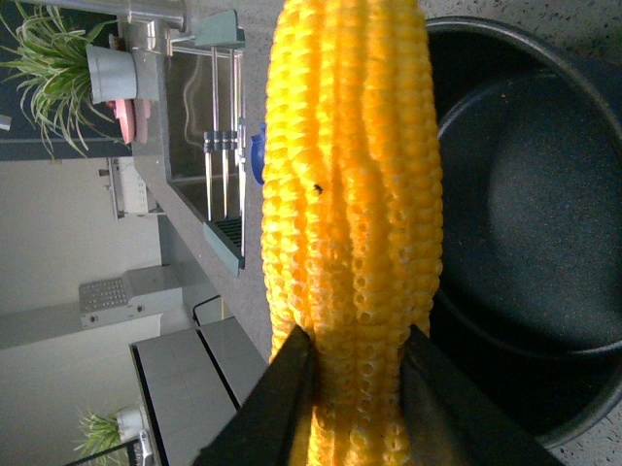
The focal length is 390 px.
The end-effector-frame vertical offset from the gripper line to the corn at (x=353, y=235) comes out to 3 cm up.
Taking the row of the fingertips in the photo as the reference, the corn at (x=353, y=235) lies above it.
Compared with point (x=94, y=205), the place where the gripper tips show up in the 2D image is lower.
